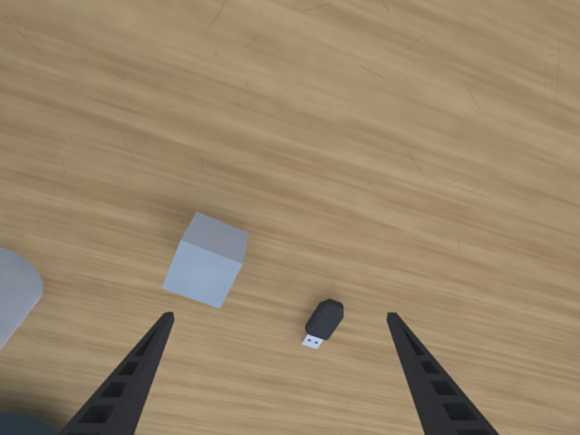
1. Of the block at (207, 260) and the plug at (323, 323), which lies nearer to the camera? Return JSON.
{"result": "block"}
2. Verify: pixel (93, 228) has smaller depth from the camera than pixel (42, 127). Return JSON.
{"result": false}
3. Estimate how far from the lens pixel (478, 330) is. Give it in meters. Return JSON.
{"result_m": 0.227}
4. What's the depth to pixel (328, 10) in meters? Return JSON.
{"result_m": 0.141}
5. Which object has the greater depth, pixel (444, 111) or pixel (397, 405)? Return JSON.
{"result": "pixel (397, 405)"}
6. What is the Euclidean distance between pixel (478, 330) and pixel (397, 405) in meters? Return JSON.
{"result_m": 0.093}
7. Is pixel (481, 127) at less than 0.3 m from the camera? Return JSON.
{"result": true}
